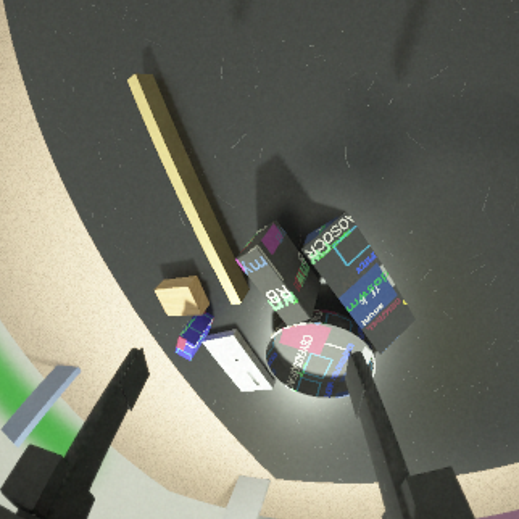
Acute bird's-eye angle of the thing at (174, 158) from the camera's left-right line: 66°
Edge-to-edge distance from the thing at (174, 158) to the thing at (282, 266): 3.4 cm
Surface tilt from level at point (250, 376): 3°
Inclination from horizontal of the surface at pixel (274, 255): 89°
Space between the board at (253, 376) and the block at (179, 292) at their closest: 4.2 cm
